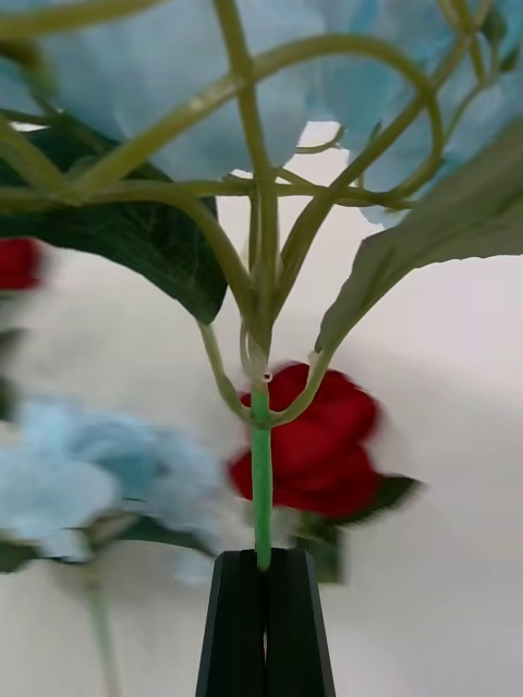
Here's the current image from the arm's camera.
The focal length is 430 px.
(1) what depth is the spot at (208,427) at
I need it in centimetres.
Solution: 30
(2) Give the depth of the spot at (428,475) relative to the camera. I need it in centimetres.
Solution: 25
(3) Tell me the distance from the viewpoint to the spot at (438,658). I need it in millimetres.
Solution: 235
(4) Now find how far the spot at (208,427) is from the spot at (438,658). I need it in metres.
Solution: 0.19
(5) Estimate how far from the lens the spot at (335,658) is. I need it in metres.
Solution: 0.25
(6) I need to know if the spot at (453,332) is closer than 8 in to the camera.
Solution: no
